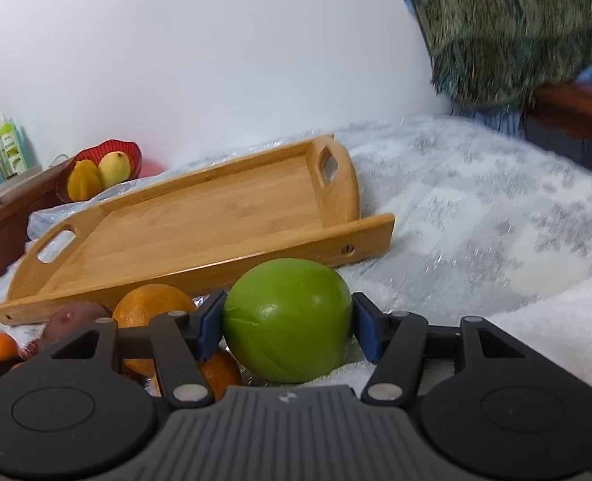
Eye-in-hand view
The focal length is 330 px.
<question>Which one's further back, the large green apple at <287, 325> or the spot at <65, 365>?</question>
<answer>That would be the large green apple at <287, 325>.</answer>
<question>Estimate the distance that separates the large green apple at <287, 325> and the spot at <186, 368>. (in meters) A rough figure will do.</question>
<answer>My estimate is 0.05 m.</answer>
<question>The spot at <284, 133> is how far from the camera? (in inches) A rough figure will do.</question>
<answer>Somewhere near 29 in.</answer>
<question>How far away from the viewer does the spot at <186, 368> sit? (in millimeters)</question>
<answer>68 mm or so.</answer>
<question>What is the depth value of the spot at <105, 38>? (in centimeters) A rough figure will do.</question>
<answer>Close to 62 cm.</answer>
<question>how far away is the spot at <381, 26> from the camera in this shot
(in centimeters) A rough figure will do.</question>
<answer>About 62 cm from the camera.</answer>
